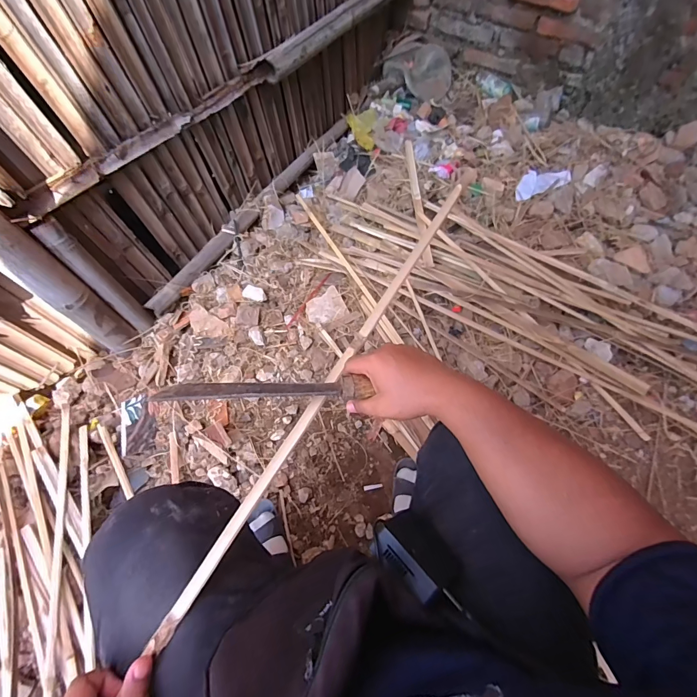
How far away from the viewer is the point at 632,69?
113.9 cm

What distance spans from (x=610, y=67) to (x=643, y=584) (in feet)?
5.00

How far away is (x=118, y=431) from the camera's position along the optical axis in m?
0.81

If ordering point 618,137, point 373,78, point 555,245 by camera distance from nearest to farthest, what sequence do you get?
point 555,245, point 618,137, point 373,78

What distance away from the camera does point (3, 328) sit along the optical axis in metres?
0.74

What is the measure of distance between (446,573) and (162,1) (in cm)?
105.3

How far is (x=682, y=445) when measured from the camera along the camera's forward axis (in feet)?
2.63

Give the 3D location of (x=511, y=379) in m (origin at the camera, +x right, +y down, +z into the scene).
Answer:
(0.390, 0.074, 0.864)

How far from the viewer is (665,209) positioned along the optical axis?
104.7 cm

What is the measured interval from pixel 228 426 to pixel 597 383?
0.86 metres

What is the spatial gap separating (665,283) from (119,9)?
1.33 m

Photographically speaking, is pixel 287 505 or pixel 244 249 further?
pixel 244 249

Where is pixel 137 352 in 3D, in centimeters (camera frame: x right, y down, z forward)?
(-52.7, 1.1, 90.2)

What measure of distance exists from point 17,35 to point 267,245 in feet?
1.97

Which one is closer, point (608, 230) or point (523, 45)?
point (608, 230)

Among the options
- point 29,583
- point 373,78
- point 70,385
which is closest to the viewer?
point 29,583

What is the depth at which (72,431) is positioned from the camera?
2.569 feet

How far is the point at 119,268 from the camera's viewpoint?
85.8 centimetres

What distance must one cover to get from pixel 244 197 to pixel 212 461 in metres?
0.75

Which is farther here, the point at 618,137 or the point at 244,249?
the point at 618,137

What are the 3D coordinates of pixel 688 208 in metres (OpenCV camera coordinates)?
(0.971, -0.399, 1.031)

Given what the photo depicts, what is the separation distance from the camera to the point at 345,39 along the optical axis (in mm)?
1185

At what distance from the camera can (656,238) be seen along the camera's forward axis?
99.5 cm
